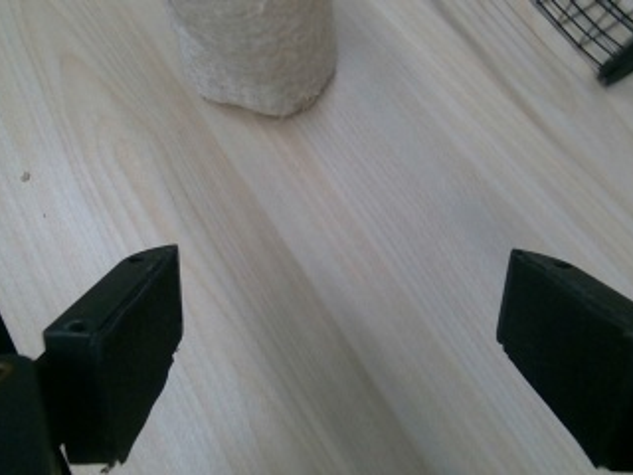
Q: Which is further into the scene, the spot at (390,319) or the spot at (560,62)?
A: the spot at (560,62)
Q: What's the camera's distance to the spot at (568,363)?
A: 7.8 cm
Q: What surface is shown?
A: Pale wood-grain surface
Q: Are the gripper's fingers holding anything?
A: No, the gap is empty
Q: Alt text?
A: Two black gripper fingers over a light wood-grain surface, with a beige, rough-textured round object and the corner of a black wire mesh item at the top.
